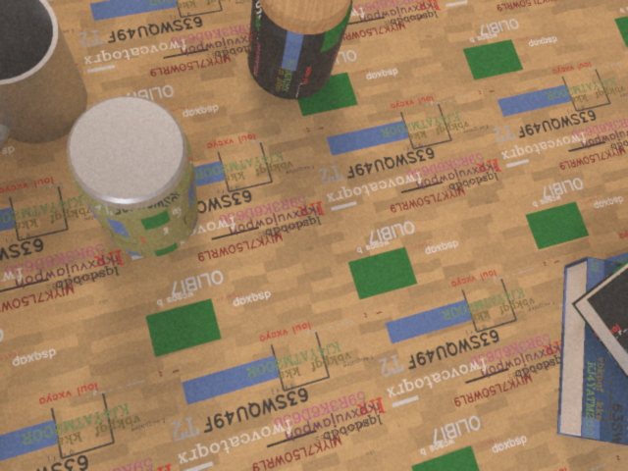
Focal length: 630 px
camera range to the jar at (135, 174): 346 mm
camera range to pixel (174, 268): 465 mm
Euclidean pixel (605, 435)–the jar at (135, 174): 366 mm
